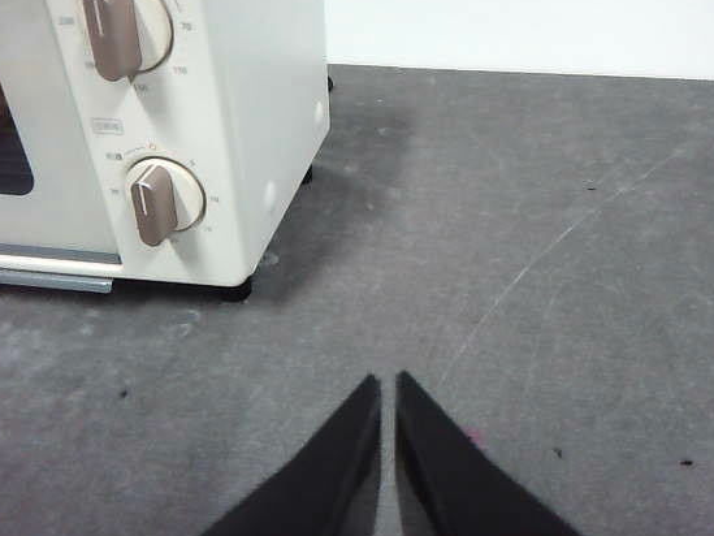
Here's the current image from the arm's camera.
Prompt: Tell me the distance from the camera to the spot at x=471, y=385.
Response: 27.7 centimeters

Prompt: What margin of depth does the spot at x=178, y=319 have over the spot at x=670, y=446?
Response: 7.5 centimeters

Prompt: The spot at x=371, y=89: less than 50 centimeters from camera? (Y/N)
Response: N

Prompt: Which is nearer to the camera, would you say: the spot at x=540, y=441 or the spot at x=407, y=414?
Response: The spot at x=407, y=414

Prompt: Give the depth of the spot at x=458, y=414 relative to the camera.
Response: 26.3 centimeters

